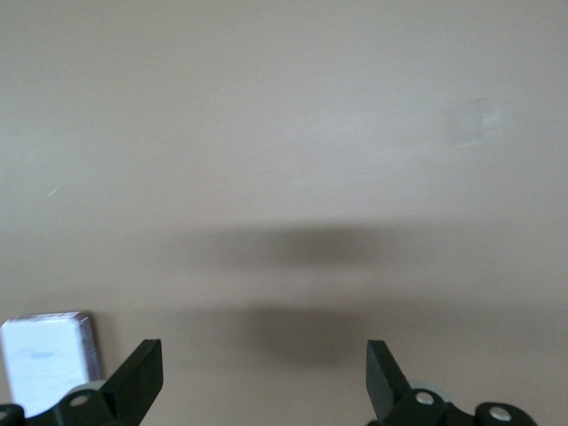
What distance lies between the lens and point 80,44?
26.4 centimetres

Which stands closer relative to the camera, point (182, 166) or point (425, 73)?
point (425, 73)

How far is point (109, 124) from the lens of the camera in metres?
0.267

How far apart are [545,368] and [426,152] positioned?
16.9 centimetres

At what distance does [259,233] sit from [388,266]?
96mm

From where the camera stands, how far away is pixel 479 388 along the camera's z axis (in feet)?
0.792

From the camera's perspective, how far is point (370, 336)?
25.1cm

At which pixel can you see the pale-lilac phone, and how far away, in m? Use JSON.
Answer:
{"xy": [46, 355], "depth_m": 0.278}

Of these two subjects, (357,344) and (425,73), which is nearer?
(425,73)

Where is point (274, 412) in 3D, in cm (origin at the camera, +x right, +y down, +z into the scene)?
(-0.8, 15.6, 26.7)

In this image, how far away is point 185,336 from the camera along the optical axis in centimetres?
27.4

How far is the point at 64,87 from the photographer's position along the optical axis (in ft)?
0.886

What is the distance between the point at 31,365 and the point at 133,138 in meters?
0.205

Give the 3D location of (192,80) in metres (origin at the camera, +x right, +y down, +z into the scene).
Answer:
(-0.067, -0.096, 0.254)

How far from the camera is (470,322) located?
9.40 inches

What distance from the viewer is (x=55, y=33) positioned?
26.7cm

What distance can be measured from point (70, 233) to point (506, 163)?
33.1cm
